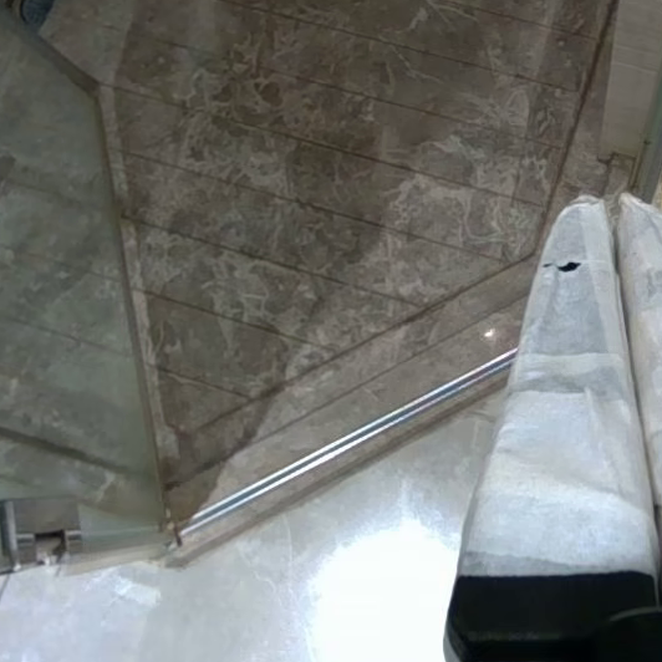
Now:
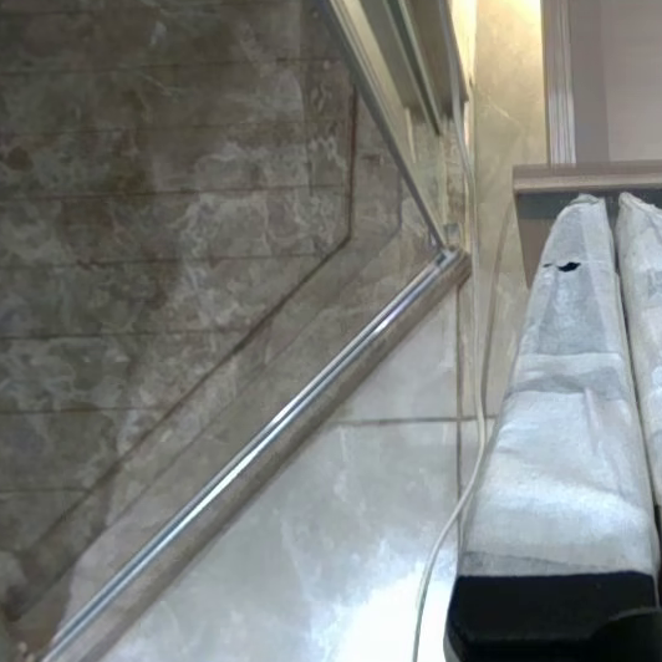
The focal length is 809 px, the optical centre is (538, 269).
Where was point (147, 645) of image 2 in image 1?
[261, 547]
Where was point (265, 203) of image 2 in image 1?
[470, 200]
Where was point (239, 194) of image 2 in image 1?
[449, 185]
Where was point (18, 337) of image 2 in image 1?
[229, 248]
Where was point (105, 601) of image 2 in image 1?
[243, 500]
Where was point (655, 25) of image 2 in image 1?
out of view
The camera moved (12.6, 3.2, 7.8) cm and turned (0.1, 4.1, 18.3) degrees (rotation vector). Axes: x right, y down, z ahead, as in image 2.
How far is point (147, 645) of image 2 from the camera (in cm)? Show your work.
In image 1: (261, 547)
Lens distortion: small
Corrected for the turn = (261, 547) rotated by (-0.1, -4.1, -18.3) degrees = (301, 639)
Parallax in x = 301 - 147 = 154 px
Pixels from centre = 301 - 538 = -237 px
Depth = (focal length * move right - pixels from centre * move ahead) / parallax = (809 * 12.6 - (-237) * 7.8) / 154 = (10193.4 - (-1848.6)) / 154 = 12042 / 154 = 78.2 cm
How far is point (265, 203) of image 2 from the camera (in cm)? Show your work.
In image 1: (470, 200)
Lens distortion: small
Corrected for the turn = (470, 200) rotated by (-0.1, -4.1, -18.3) degrees = (394, 235)
Parallax in x = 394 - 265 = 129 px
Pixels from centre = 394 - 538 = -144 px
Depth = (focal length * move right - pixels from centre * move ahead) / parallax = (809 * 12.6 - (-144) * 7.8) / 129 = (10193.4 - (-1123.2)) / 129 = 11316.6 / 129 = 87.7 cm
